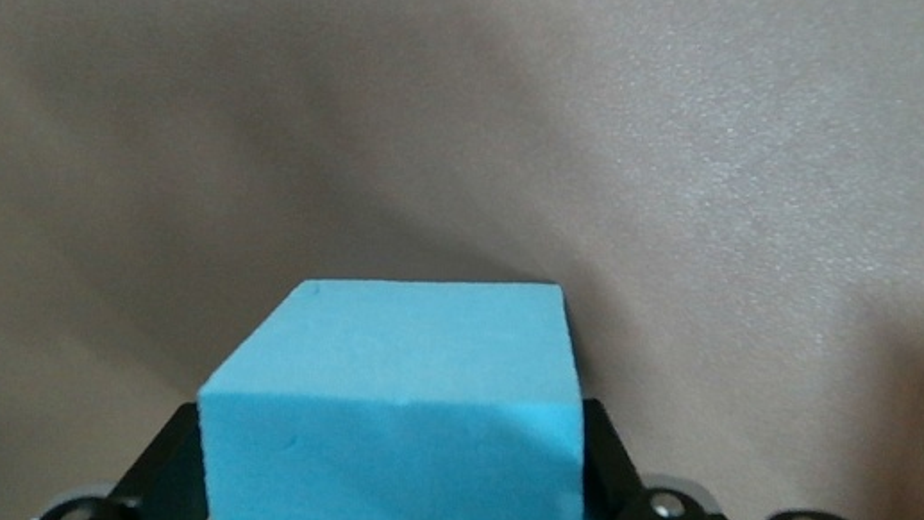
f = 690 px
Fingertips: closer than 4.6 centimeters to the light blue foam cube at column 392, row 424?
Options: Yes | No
No
